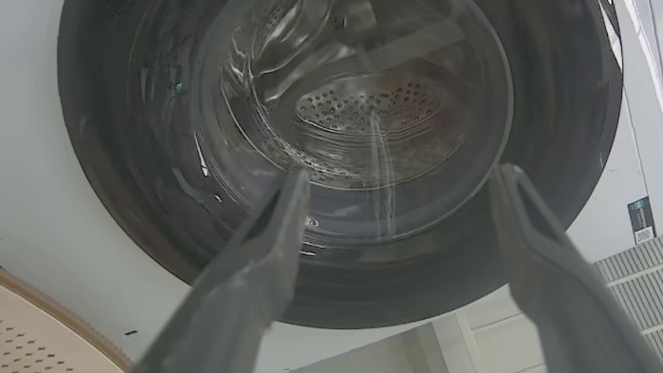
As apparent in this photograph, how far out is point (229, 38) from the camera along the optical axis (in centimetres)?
44.6

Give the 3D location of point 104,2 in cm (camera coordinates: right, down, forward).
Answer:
(-17.4, -14.3, 38.1)

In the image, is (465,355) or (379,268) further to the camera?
(465,355)

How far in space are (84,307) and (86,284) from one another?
43mm

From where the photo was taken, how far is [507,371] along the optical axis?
2076 millimetres

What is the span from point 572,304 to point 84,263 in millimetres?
608

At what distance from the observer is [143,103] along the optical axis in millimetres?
439

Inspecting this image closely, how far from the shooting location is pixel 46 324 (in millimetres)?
511

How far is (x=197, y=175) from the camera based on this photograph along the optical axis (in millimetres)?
493

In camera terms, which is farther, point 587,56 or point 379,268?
point 379,268

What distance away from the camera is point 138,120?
446 millimetres

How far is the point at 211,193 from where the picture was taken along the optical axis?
1.658 feet

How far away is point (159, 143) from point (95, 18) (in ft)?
0.400

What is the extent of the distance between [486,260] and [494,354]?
1.835 metres

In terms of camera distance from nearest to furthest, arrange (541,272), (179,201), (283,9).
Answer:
(541,272) → (283,9) → (179,201)

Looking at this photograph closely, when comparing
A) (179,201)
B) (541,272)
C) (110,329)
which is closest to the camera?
(541,272)

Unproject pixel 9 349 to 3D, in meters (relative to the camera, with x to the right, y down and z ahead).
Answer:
(-0.320, 0.163, 0.526)

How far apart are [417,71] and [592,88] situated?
0.167 m

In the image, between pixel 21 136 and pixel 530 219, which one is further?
pixel 21 136

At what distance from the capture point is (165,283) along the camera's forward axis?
59.5 cm

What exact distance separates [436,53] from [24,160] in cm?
42.1

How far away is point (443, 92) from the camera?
1.520 ft

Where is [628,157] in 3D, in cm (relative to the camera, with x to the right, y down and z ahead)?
(31.2, -2.9, 45.3)
